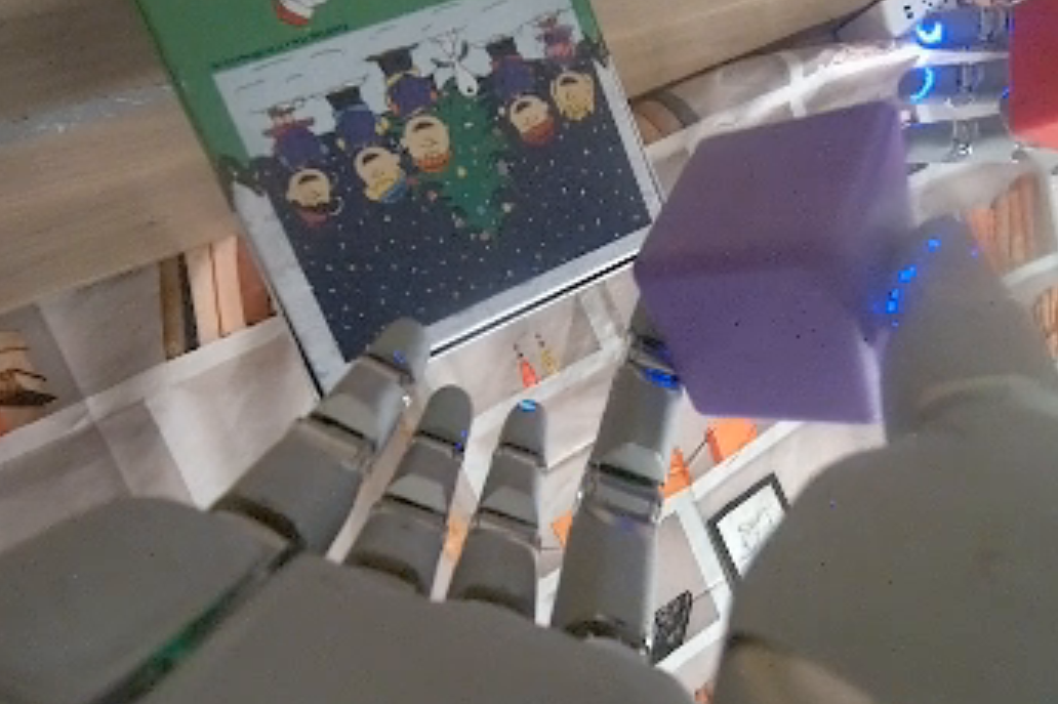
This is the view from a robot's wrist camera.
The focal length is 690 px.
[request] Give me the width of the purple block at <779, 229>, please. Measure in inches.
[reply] 1.7 in.
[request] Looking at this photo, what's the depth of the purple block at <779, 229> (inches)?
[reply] 4.5 in.
